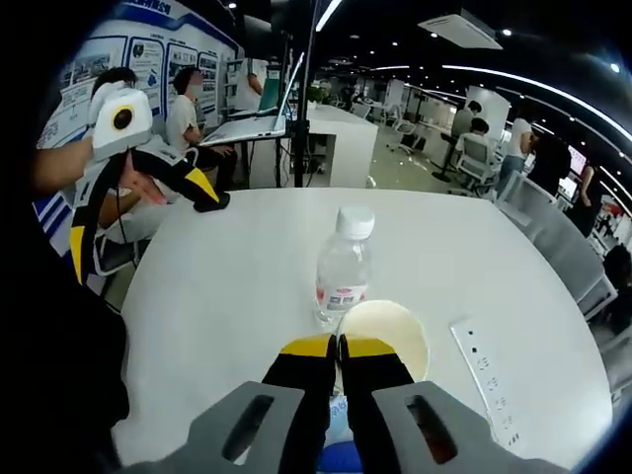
What's the distance between the bottle @ (344, 267) and the white power strip @ (485, 380)? Roughly is fine.
About 12 inches.
distance camera the surface at (355, 212)
Roughly is fine.
7 inches or so.
Camera-to-surface at (212, 97) range? Roughly is fine.
About 124 inches from the camera.
